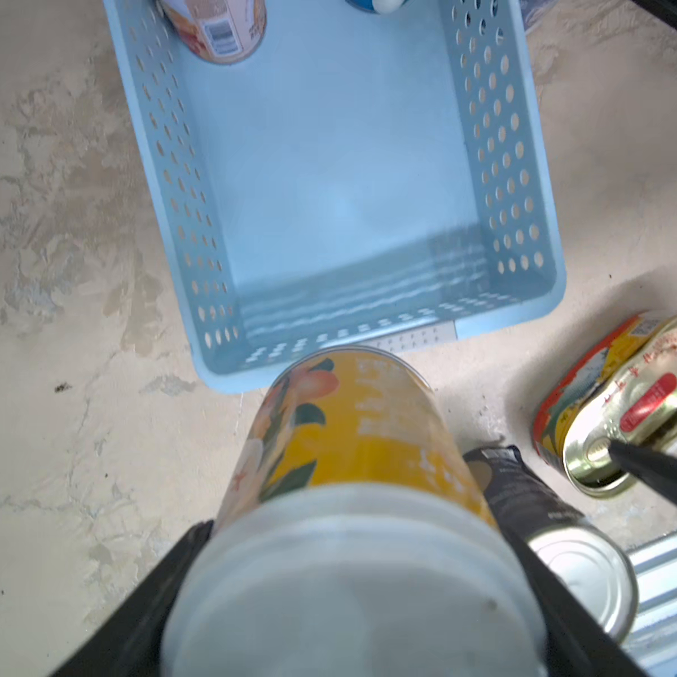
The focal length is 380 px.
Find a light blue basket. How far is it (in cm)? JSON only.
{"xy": [347, 170], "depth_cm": 27.8}
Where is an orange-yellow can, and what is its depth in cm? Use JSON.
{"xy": [339, 440], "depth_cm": 7.4}
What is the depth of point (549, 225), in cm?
20.8
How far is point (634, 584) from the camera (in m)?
0.20
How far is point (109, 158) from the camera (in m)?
0.28
